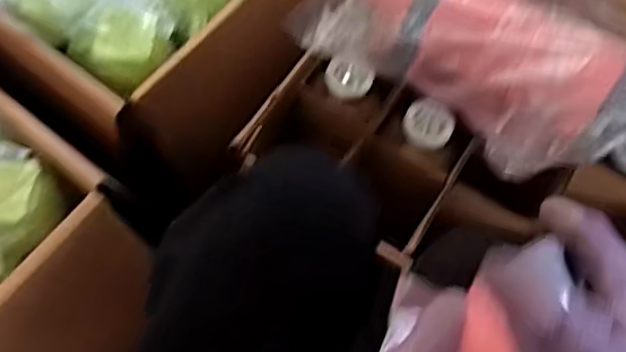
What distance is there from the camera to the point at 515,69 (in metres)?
0.634

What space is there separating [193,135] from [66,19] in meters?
0.185

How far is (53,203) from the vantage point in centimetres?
61.0

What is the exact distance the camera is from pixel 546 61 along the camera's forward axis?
63.0 cm

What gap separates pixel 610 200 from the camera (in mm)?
702

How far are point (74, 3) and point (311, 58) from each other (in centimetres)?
27.5

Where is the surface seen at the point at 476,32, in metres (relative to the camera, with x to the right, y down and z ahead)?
(0.166, -0.148, 0.654)

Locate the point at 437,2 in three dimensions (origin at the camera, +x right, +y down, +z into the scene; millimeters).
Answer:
(132, -185, 675)

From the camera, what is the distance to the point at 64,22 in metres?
0.674

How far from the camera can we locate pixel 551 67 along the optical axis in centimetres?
62.9

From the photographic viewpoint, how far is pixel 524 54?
0.638 m

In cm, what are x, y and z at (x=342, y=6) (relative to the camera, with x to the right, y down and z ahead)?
(3.5, -19.9, 73.7)

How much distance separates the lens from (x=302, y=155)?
49.1 centimetres

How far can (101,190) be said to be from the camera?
59.1 centimetres
